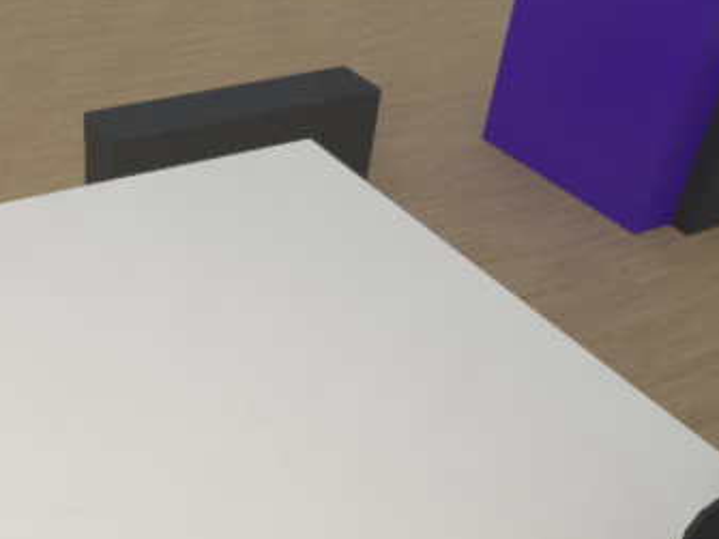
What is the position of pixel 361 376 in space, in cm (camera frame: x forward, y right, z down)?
(61.4, 0.1, 6.5)

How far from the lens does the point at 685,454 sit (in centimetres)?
59.8

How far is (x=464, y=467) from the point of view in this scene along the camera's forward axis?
561 mm

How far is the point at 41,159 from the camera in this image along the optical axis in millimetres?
2715

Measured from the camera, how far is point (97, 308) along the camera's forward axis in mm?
634

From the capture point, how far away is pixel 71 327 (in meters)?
0.614

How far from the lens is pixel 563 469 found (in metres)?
0.572

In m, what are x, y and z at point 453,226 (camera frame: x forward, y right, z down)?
(2.694, 0.235, -0.107)

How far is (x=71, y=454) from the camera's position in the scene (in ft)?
1.715

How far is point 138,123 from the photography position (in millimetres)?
2363

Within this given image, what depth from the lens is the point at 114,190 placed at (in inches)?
29.97

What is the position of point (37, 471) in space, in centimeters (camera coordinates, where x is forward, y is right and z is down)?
(50.8, -16.7, 10.5)
